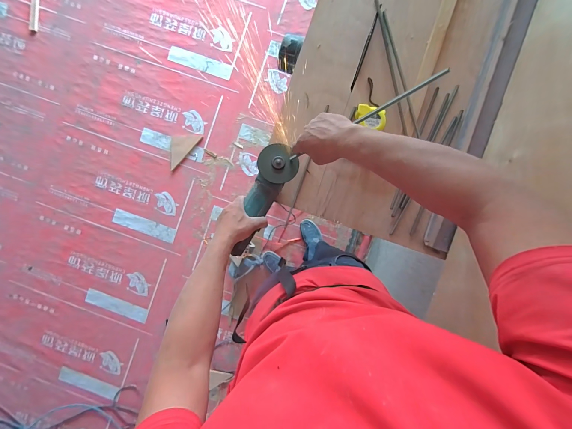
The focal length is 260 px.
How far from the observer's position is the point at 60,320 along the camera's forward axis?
1584mm

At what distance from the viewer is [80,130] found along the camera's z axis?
59.49 inches

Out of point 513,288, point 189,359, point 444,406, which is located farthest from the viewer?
point 189,359

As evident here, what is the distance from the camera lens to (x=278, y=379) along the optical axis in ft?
0.952

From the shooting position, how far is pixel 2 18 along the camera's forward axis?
4.827 feet

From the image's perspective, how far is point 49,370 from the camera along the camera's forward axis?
157.5cm

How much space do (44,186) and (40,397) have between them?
131.5cm

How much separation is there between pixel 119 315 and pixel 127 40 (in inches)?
63.72

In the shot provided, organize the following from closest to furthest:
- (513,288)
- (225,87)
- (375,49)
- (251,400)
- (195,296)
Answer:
(513,288) → (251,400) → (195,296) → (375,49) → (225,87)

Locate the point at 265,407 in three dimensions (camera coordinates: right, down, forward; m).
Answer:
(-0.021, 0.196, 0.259)

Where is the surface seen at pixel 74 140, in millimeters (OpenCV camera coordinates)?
(-1256, -437, 1522)

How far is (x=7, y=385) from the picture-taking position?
1.563 m

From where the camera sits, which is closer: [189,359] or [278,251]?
[189,359]

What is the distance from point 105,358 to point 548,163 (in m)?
2.149

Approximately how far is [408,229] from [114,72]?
1.762m

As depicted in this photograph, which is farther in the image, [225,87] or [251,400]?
[225,87]

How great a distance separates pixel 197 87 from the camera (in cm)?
149.2

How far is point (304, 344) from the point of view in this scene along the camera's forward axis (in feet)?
0.990

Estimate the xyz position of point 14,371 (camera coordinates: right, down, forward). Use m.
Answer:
(-1.689, 0.977, 1.569)

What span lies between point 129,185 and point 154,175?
17.7cm

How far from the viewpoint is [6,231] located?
1579mm

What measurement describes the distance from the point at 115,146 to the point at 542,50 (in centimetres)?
181.6

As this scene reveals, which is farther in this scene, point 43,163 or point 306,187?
point 43,163
